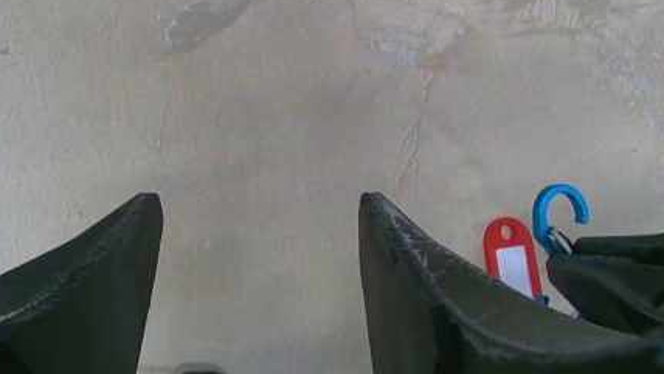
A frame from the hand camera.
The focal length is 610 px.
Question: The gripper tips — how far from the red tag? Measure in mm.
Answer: approx. 133 millimeters

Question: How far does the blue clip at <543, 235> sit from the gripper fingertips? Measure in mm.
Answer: approx. 128 millimeters

